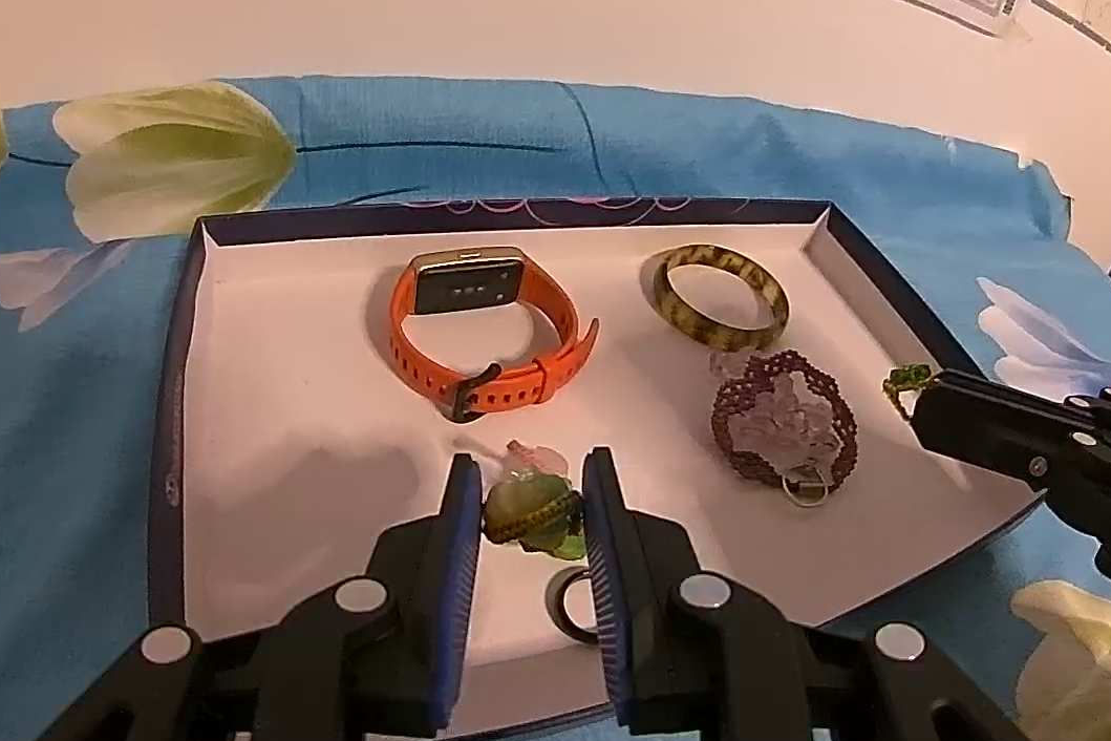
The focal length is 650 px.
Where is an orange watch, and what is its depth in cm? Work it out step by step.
Position in the image: (495, 276)
Edge pixels: (409, 264), (549, 397)
Span in pixels = √((549 − 409)² + (397 − 264)²) = 193 px
Physical span ≈ 6.7 cm
Distance = focal length × physical span / span in pixels = 650 × 6.7 / 193 = 22.6 cm
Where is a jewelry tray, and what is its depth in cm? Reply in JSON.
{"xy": [291, 442], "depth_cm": 18.7}
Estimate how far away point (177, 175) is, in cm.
27.4
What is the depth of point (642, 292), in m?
0.270
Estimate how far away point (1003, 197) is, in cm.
44.5
